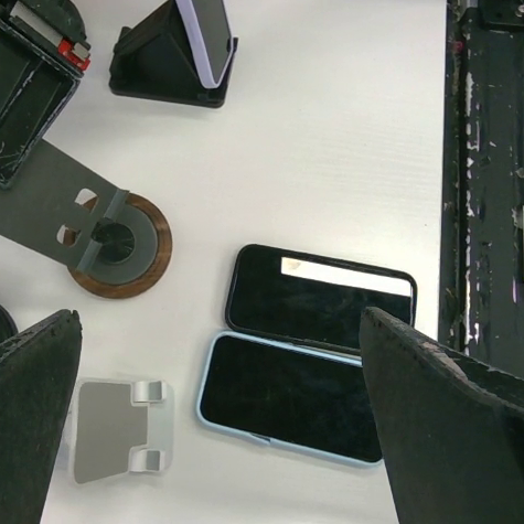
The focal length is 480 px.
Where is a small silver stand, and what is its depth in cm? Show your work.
Position in the image: (114, 445)
Endpoints: (115, 475), (117, 380)
Apparent size = sqrt((117 - 115)^2 + (475 - 380)^2) = 95 px
True size: about 6.2 cm
Depth = focal length * true size / apparent size = 480 * 6.2 / 95 = 31.3 cm
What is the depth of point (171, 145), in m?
0.447
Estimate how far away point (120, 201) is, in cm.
35.7
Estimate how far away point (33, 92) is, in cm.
27.8
